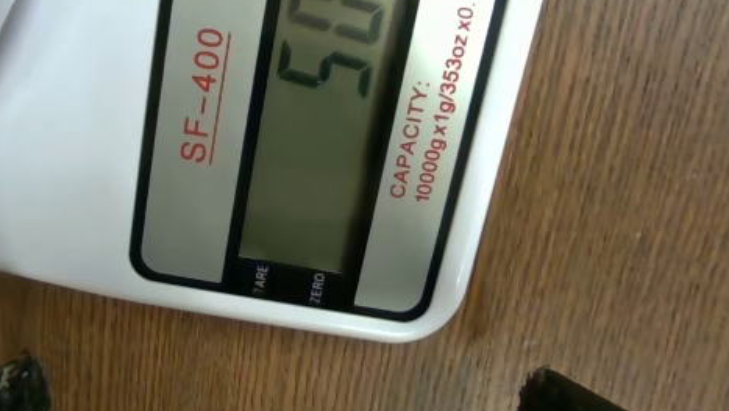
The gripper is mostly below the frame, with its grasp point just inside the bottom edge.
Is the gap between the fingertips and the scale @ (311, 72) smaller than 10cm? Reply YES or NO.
YES.
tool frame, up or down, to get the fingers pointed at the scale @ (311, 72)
Up.
